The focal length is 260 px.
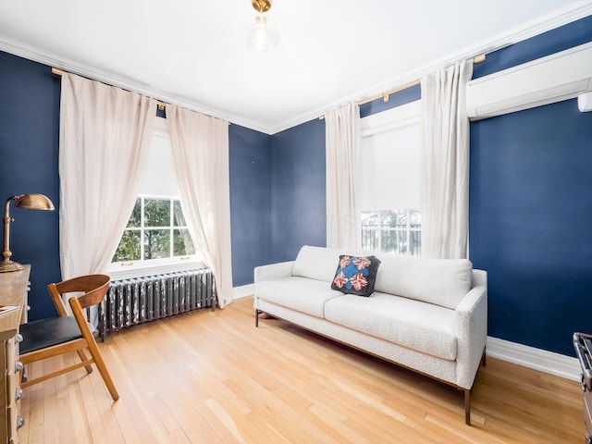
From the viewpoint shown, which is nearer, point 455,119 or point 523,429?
point 523,429

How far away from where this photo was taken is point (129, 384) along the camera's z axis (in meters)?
1.93

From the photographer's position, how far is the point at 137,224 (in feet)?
10.6

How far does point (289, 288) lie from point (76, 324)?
1753 millimetres

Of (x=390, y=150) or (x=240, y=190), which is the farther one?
(x=240, y=190)

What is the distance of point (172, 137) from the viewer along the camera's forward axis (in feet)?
10.7

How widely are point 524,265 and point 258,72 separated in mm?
3168

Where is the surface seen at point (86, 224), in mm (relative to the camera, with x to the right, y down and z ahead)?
(-2164, 24, 2650)

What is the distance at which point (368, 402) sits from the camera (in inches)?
68.4

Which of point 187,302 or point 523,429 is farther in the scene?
point 187,302

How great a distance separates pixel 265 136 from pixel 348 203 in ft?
6.92

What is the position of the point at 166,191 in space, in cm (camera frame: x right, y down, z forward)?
(-170, -40, 338)

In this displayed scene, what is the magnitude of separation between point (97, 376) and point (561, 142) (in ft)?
13.6

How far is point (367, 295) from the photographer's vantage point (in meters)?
2.39

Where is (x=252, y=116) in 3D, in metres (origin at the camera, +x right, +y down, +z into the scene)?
(-0.67, -1.66, 4.02)

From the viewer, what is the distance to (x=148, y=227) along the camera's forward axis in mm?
3307

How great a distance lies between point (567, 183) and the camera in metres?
2.04

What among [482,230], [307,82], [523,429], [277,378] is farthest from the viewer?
[307,82]

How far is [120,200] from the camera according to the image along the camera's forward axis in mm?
2863

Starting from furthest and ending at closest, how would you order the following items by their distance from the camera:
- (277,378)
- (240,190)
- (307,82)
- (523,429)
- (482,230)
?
(240,190), (307,82), (482,230), (277,378), (523,429)

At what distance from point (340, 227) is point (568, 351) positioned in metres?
2.27

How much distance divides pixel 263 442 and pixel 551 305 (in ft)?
7.97

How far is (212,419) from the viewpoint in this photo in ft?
5.24
